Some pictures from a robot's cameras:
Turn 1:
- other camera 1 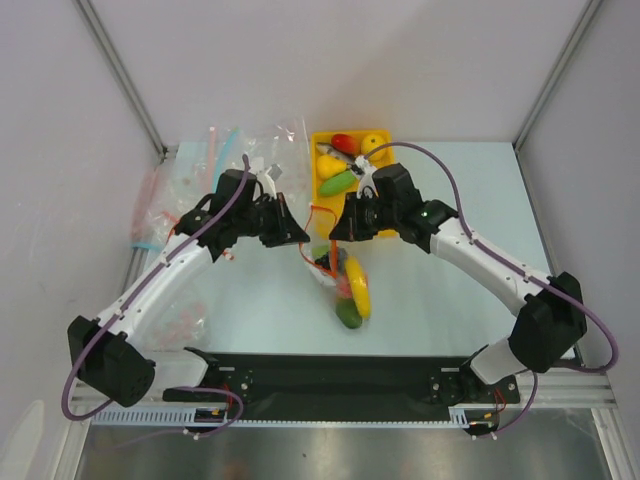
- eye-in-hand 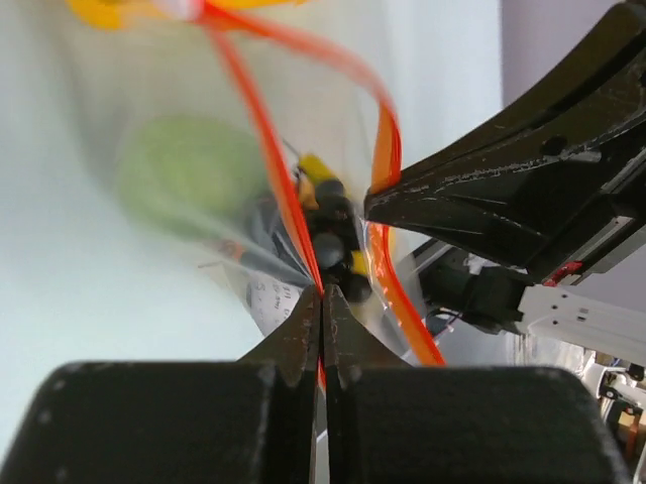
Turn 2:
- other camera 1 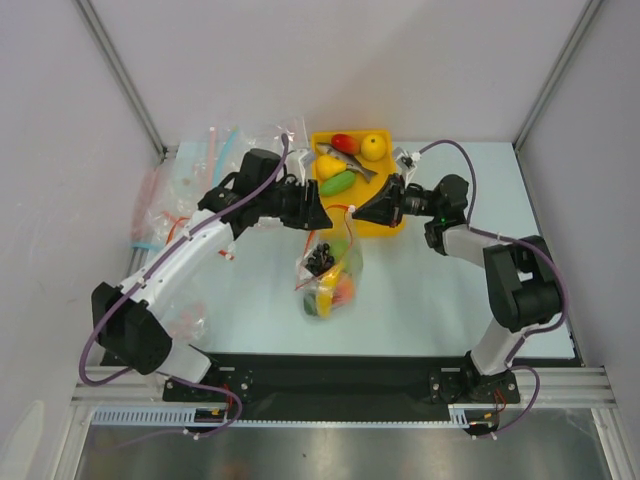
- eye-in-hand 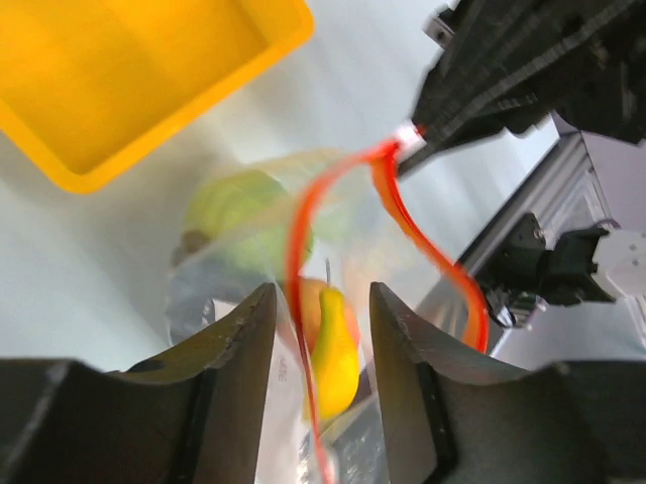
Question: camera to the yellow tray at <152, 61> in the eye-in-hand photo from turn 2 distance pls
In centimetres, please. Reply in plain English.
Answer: The range from the camera to the yellow tray at <152, 61> in the eye-in-hand photo from turn 2 is 33.4 centimeters.

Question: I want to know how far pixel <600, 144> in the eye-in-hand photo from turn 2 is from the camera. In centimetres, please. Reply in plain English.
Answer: The estimated depth of pixel <600, 144> in the eye-in-hand photo from turn 2 from the camera is 67.5 centimeters.

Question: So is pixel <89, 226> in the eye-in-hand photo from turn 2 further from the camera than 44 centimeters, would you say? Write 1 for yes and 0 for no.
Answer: 0

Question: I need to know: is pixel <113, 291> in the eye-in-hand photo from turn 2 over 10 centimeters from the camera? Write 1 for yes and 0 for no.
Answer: 1

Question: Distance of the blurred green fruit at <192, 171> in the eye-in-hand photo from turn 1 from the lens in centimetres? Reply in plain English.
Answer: The estimated depth of the blurred green fruit at <192, 171> in the eye-in-hand photo from turn 1 from the camera is 32.9 centimeters.

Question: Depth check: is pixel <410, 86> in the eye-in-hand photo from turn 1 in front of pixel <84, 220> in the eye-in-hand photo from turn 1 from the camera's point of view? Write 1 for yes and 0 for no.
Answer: 0

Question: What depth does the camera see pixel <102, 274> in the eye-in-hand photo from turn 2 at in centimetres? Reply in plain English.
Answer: Seen from the camera, pixel <102, 274> in the eye-in-hand photo from turn 2 lies at a depth of 31.2 centimeters.

